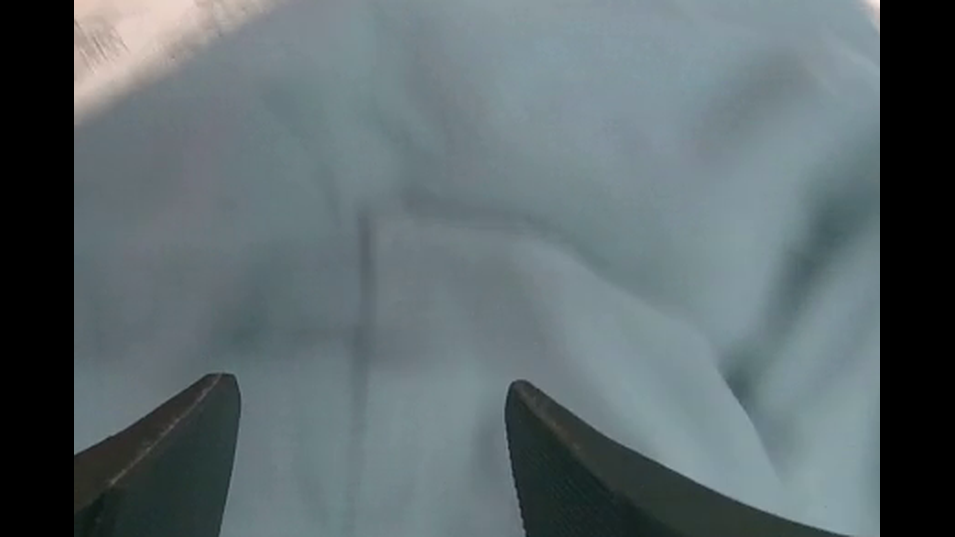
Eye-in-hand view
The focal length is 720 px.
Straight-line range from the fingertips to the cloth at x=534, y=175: 10 centimetres.
